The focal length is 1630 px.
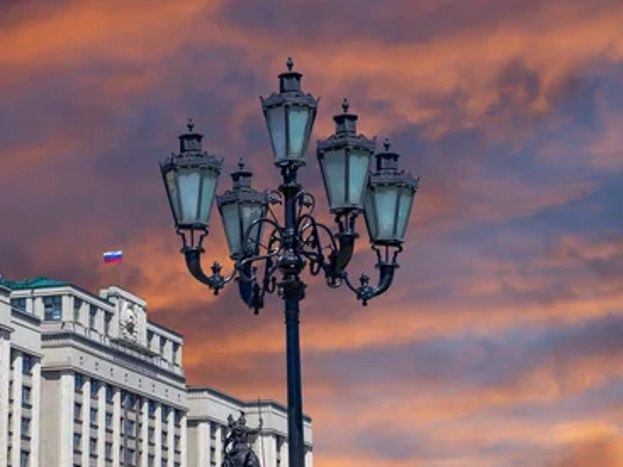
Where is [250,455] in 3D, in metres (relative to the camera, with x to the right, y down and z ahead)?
(-0.74, 2.69, 19.76)

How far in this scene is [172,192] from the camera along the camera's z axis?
20.8m

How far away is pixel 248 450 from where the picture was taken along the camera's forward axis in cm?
1973

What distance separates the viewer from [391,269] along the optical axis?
21.3m

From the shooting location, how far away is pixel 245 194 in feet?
69.6

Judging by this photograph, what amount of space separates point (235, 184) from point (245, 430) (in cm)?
342

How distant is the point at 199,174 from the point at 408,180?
267cm

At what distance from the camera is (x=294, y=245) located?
19.9m

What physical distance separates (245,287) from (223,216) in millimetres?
1125

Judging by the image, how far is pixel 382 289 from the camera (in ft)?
69.8

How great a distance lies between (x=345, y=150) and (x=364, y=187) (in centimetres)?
51

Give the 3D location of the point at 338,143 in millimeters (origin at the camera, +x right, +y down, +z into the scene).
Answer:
(333, -1103, 20001)

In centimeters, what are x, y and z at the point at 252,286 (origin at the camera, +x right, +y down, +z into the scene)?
(-75, 67, 2072)

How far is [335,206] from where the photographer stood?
19814mm

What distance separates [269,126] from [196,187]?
4.07 feet

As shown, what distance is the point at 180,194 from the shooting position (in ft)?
67.6

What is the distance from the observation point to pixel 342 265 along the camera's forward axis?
20.5 m

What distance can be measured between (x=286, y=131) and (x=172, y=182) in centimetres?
173
